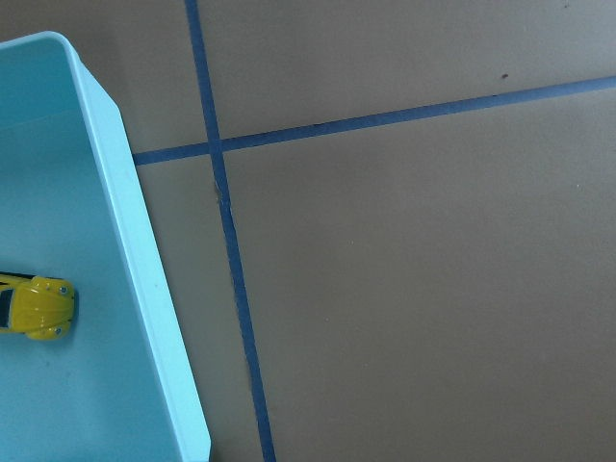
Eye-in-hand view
the car at (37, 307) depth estimate ... 33.4 centimetres
pixel (64, 184) range from camera ... 36.5 centimetres
3D distance between the car at (37, 307) and pixel (64, 184) ... 10.1 centimetres
pixel (392, 405) depth (from camera) ... 38.2 centimetres
